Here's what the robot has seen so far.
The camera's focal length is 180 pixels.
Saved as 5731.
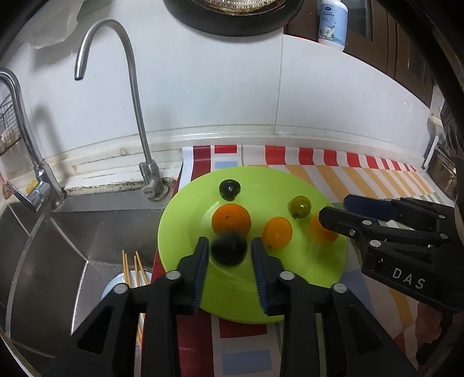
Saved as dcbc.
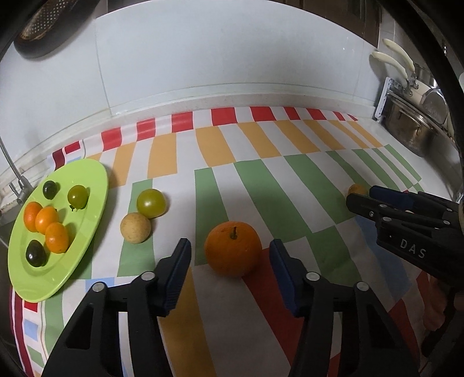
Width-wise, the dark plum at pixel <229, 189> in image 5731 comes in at 2.7 cm.
